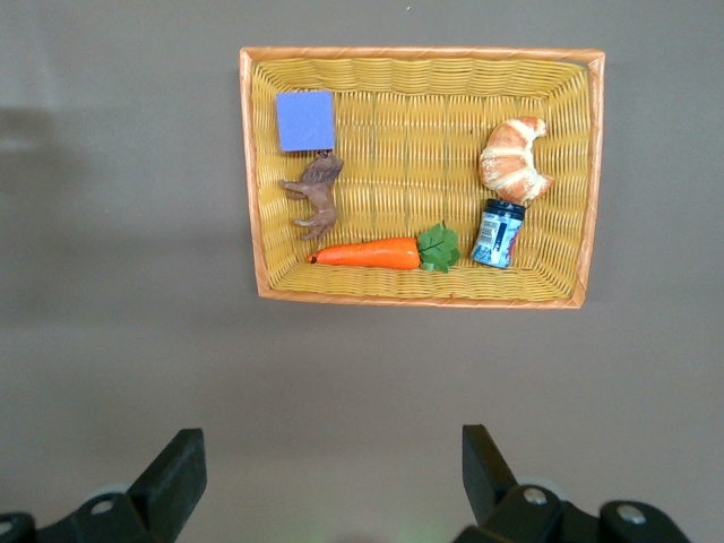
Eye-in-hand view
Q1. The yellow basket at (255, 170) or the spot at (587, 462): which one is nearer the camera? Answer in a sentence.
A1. Depth-wise, of the yellow basket at (255, 170) and the spot at (587, 462), the nearer is the yellow basket at (255, 170).

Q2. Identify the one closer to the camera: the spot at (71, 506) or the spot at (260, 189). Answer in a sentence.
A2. In this photo, of the spot at (71, 506) and the spot at (260, 189), the one closer to the camera is the spot at (260, 189).

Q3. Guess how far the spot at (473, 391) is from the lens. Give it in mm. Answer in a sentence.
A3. The spot at (473, 391) has a depth from the camera of 610 millimetres.

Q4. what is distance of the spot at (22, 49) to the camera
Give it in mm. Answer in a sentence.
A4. The spot at (22, 49) lies at roughly 543 millimetres from the camera.

